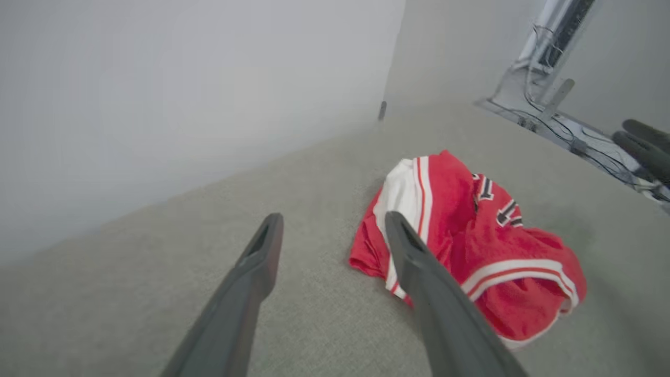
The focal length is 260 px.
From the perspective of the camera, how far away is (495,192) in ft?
0.90

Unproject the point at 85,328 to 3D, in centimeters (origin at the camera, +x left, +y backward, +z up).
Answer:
(21.2, -20.9, -12.6)

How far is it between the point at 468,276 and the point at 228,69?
40.6 centimetres

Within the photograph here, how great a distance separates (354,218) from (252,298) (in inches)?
9.80

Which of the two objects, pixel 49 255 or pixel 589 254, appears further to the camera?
pixel 589 254

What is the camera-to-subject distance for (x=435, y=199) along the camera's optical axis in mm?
274

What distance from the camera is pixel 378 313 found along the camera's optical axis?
23.8 centimetres

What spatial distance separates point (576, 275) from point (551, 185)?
0.790ft

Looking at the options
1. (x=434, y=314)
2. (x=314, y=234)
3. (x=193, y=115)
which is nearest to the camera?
(x=434, y=314)

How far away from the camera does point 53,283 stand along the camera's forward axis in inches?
9.29

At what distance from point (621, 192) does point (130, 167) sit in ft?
2.62

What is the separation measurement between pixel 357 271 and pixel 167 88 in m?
0.34

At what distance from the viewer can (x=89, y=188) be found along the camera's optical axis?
1.154 ft

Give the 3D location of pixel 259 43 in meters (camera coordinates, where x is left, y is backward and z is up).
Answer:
(0.111, -0.391, 0.211)

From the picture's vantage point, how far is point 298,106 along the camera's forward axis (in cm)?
50.7

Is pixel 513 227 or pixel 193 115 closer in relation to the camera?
pixel 513 227

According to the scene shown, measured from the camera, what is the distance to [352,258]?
0.27 meters

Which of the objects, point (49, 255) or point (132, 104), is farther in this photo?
point (132, 104)

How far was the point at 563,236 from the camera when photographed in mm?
332

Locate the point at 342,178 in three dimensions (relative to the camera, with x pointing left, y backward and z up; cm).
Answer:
(-1.3, -36.8, 0.4)

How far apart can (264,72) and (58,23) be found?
0.25 m

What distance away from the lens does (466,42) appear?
32.48 inches

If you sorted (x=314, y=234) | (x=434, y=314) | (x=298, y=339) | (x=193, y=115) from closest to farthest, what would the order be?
(x=434, y=314) < (x=298, y=339) < (x=314, y=234) < (x=193, y=115)
